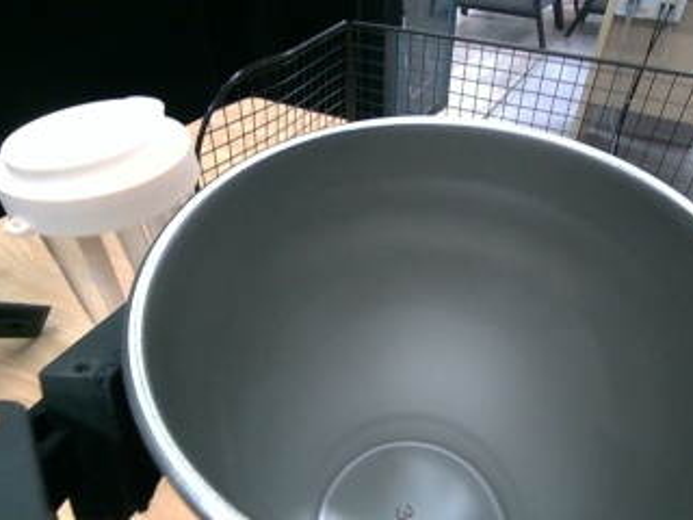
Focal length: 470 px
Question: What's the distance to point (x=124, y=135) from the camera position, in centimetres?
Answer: Maybe 21.7 centimetres.

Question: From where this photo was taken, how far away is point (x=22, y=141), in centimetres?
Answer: It's roughly 21.6 centimetres from the lens.

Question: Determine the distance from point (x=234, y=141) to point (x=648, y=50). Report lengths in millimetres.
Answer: Just about 1316 millimetres.

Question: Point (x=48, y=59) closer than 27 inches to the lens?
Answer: Nope.

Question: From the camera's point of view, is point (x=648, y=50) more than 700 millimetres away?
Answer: Yep.

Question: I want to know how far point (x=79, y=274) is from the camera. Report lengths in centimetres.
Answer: Depth: 23.3 centimetres.

